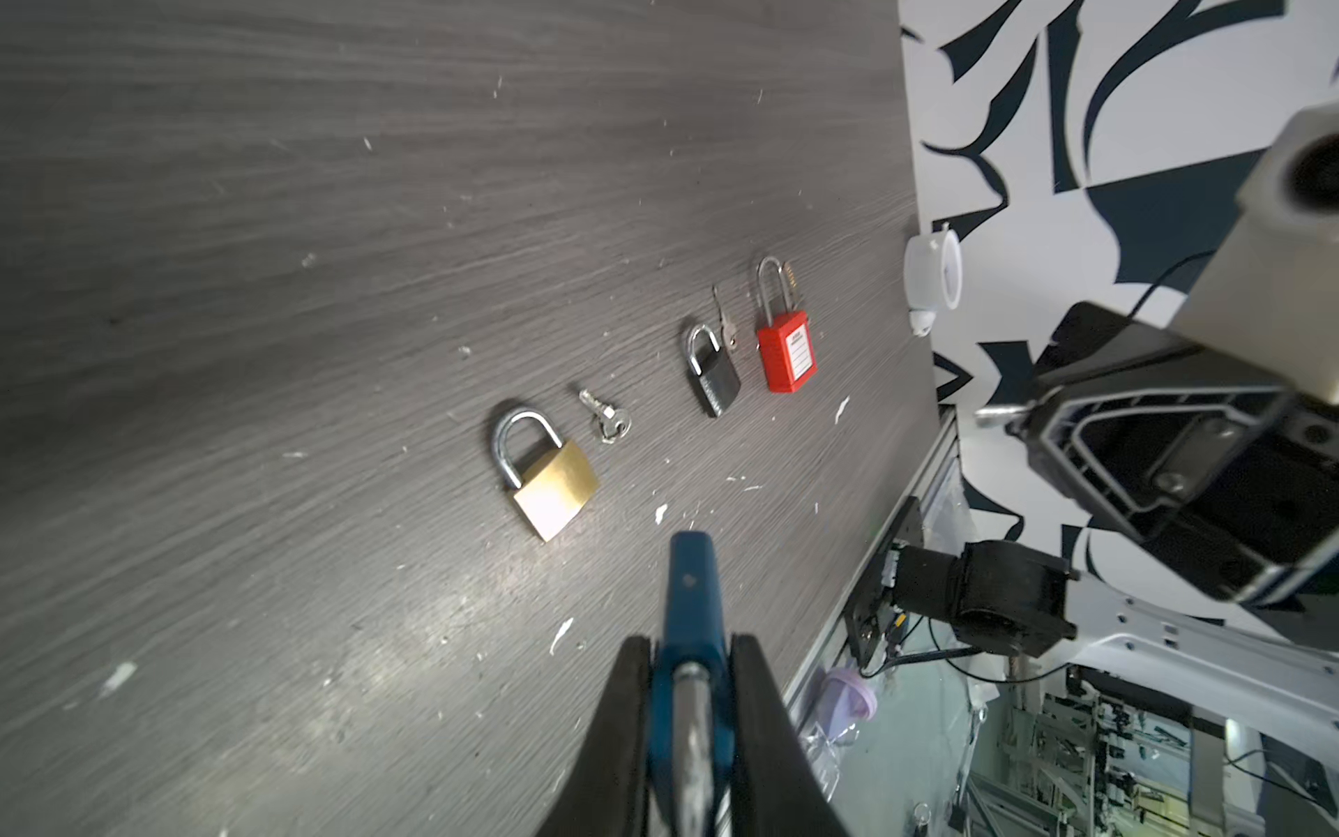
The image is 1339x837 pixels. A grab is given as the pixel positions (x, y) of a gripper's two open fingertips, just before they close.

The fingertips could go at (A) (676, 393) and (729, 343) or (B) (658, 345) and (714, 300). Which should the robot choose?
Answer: A

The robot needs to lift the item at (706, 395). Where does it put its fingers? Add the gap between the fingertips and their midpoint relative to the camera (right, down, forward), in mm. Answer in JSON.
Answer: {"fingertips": [[680, 393], [727, 345]], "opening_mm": 52, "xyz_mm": [12, -19, 283]}

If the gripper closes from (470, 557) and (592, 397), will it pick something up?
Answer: Yes

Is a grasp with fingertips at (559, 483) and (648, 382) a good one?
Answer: No

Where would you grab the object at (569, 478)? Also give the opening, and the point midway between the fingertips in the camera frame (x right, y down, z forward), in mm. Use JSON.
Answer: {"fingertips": [[486, 522], [591, 435]], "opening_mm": 59, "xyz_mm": [-62, 30, 205]}

